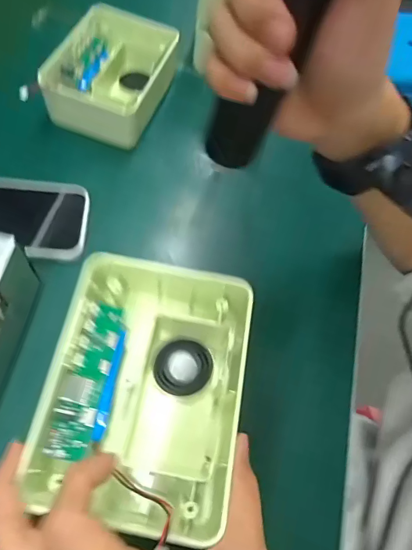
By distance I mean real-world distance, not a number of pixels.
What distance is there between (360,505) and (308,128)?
335mm

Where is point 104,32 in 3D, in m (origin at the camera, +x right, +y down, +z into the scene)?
(-0.120, -0.282, 0.456)

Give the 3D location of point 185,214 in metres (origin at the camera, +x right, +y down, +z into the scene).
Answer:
(-0.022, -0.061, 0.392)

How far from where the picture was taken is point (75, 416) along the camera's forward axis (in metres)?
0.218

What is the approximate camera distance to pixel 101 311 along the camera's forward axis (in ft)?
0.812

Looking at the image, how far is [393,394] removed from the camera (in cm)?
36.1

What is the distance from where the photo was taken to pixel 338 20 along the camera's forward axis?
169 millimetres

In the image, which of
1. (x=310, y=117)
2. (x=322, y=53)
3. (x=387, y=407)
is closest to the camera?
(x=322, y=53)

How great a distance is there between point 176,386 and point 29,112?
37.3 centimetres

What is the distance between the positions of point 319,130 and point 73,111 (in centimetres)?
26.7

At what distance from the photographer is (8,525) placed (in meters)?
0.167

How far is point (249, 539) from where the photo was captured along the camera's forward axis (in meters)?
0.192

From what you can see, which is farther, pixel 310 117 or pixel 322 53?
pixel 310 117

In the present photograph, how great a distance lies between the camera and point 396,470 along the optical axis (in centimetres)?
32.8

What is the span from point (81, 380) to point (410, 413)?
0.266 meters

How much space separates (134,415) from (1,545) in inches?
4.16

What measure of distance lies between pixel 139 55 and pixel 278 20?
0.329 m

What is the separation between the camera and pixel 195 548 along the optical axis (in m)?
0.180

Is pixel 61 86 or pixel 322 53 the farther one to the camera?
pixel 61 86

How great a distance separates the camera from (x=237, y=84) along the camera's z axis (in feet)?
0.630

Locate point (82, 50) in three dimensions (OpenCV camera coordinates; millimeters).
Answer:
(-137, -245, 426)

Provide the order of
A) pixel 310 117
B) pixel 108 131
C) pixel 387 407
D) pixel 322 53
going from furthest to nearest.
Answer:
pixel 108 131
pixel 387 407
pixel 310 117
pixel 322 53

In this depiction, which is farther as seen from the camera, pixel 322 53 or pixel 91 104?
pixel 91 104
